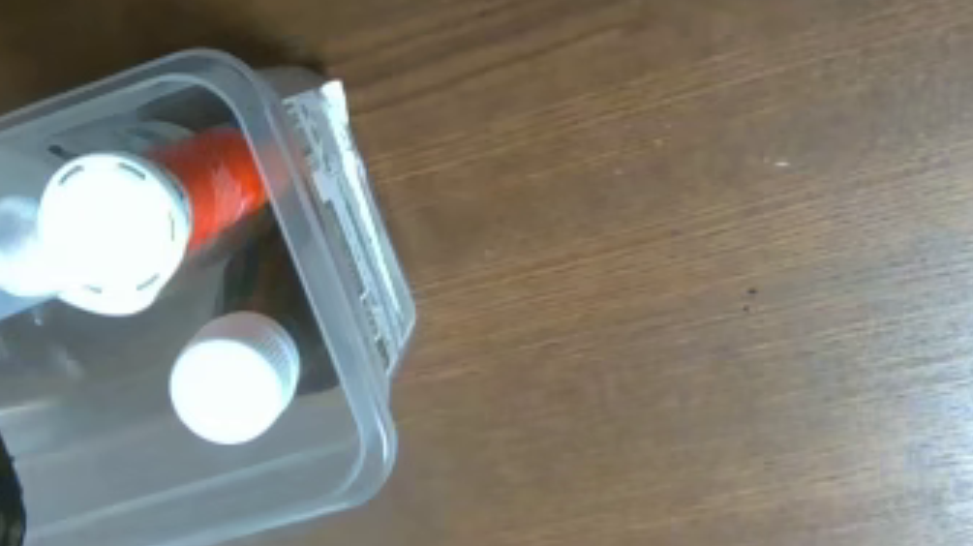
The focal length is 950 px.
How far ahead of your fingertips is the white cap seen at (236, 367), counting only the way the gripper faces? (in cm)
12.3 centimeters
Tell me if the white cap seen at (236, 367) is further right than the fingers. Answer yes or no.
no
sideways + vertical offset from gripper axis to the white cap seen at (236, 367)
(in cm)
left 6.2 centimeters, down 8.3 centimeters
